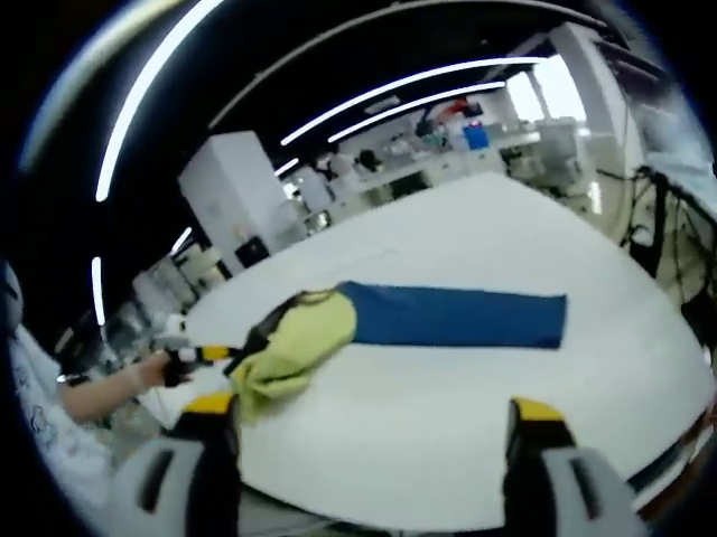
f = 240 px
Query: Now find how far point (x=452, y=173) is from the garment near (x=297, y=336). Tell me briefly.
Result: Roughly 2307mm.
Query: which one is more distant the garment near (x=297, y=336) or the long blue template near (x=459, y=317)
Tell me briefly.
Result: Looks like the garment.
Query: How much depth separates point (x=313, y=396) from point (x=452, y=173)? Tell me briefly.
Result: About 1787mm.
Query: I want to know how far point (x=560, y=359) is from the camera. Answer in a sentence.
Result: The depth is 179mm.
